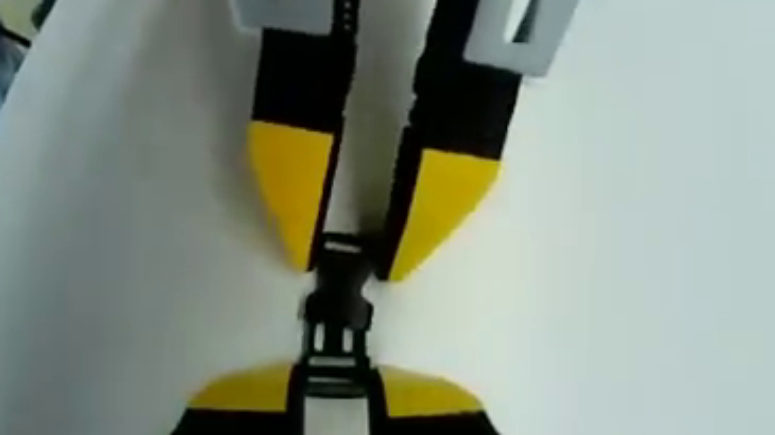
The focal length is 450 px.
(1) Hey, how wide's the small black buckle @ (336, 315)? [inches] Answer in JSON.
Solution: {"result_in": 0.8}
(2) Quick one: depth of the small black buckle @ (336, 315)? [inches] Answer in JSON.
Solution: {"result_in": 4.8}
